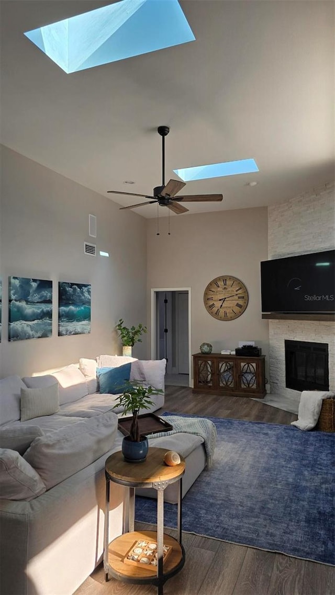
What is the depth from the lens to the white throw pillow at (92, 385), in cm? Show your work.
Edges: (91, 377), (92, 394)
True size across the line of sight ~ 22.5 cm
Apparent size = sqrt((92 - 91)**2 + (394 - 377)**2) = 17 px
Focal length ~ 380 px
Distance = focal length * true size / apparent size = 380 * 22.5 / 17 = 502.9 cm
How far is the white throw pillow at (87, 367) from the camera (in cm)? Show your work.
Edges: (87, 358), (87, 378)
True size across the line of sight ~ 27.0 cm
Apparent size = 378 - 358 = 20 px
Distance = focal length * true size / apparent size = 380 * 27.0 / 20 = 513.0 cm
